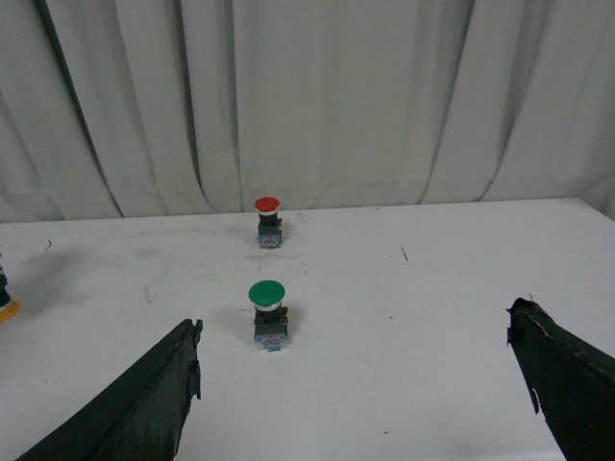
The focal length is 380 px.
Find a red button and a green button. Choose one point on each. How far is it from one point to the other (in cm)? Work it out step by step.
Red button: at (265, 204), depth: about 58.6 cm
Green button: at (265, 293), depth: about 41.2 cm
Gap across the image: about 11.2 cm
Depth gap = 58.6 - 41.2 = 17.4 cm
Straight-line distance = sqrt(gap across the image^2 + depth gap^2) = sqrt(11.2^2 + 17.4^2) = 20.7 cm
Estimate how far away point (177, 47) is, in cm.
55.2
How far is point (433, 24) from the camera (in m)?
0.545
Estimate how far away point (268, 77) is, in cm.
57.4
